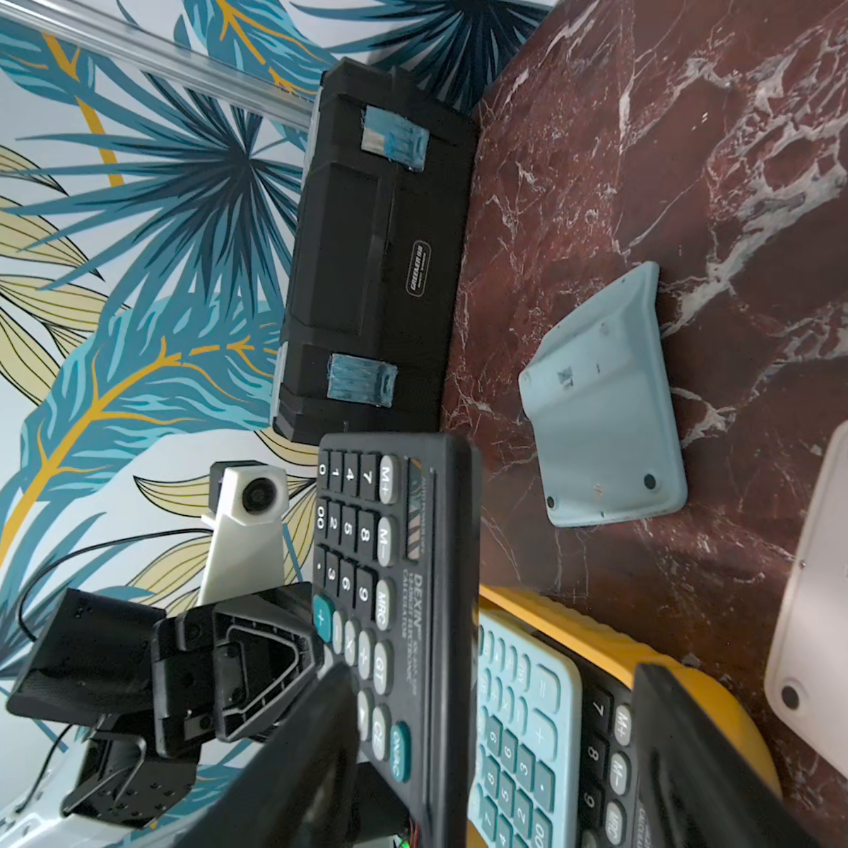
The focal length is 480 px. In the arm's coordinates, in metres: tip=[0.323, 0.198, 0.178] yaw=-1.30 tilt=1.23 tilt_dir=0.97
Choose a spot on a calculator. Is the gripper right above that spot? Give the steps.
Calculator: pixel (398, 484)
Where the gripper would land: (491, 688)
Offset right in the image: about -0.074 m
Offset up in the image: about 0.053 m
Image right, in the arm's axes = (cos(yaw), sin(yaw)) = (cos(-1.30), sin(-1.30)) = (0.267, -0.964)
Image up, in the arm's axes = (-sin(yaw), cos(yaw)) = (0.964, 0.267)
Move = offset right * image right + offset up * image up = -0.074 * (0.267, -0.964) + 0.053 * (0.964, 0.267) = (0.031, 0.085) m
Target = tip + move = (0.323, 0.198) + (0.031, 0.085) = (0.354, 0.283) m
Length of the move = sqrt(0.031^2 + 0.085^2) = 0.090 m
Lined up (within 0.02 m)? 0.090 >= 0.02, so no
